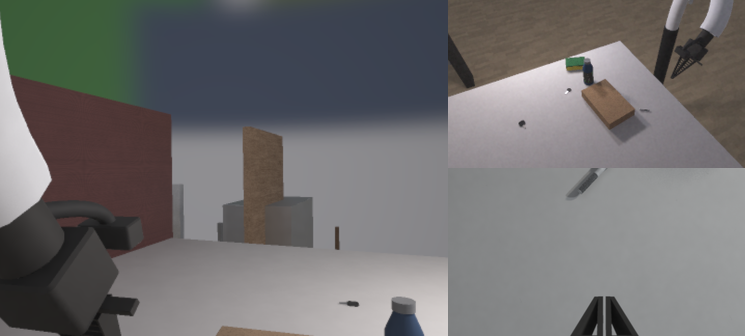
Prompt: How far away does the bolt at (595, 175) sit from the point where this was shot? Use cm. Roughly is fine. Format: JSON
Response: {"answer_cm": 27}

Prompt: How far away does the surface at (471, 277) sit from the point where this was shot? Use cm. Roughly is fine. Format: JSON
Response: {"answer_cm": 25}

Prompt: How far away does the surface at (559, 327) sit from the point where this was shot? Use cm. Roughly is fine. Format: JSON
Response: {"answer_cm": 24}

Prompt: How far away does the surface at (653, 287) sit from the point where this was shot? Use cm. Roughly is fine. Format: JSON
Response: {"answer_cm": 25}

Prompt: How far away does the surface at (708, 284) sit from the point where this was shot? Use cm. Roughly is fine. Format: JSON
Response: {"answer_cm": 25}

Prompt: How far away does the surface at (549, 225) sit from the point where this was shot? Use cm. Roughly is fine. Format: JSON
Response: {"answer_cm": 27}

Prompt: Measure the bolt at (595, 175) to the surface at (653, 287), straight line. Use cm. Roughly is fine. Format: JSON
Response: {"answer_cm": 11}

